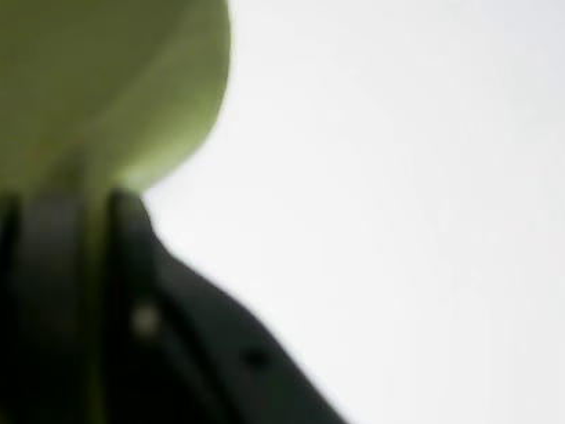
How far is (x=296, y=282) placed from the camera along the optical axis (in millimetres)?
165

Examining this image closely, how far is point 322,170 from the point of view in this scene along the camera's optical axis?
0.17m

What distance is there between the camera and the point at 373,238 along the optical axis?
0.568 feet

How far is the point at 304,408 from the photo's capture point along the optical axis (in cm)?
7.6

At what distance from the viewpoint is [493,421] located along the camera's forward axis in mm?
174

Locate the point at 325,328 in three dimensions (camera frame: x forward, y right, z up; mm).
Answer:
(165, 8, -25)

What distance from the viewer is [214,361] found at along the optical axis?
3.22 inches

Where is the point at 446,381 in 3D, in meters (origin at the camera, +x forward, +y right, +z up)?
(0.172, 0.033, -0.037)

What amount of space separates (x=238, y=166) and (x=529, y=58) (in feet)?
0.24

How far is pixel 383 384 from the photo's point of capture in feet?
0.55

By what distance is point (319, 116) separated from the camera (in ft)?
0.57

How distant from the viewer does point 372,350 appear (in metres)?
0.17

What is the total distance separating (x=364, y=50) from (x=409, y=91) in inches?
0.54

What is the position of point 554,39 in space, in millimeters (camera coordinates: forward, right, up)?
(199, 59, 38)

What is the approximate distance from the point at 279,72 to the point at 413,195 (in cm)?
4.0

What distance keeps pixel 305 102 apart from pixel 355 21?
0.02m
